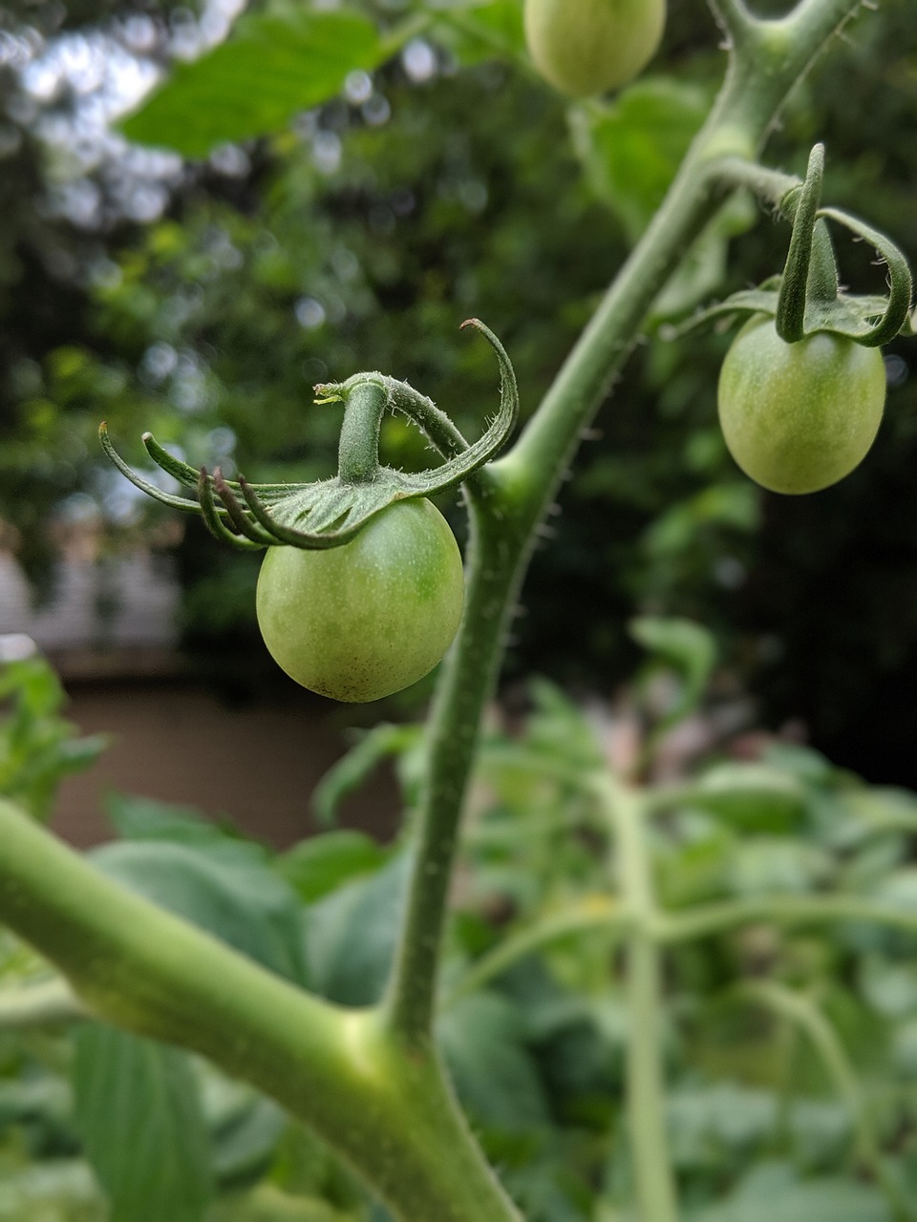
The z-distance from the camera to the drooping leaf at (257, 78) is 24 cm.
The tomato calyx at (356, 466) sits 12 cm from the camera.
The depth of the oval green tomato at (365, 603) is 11 cm.
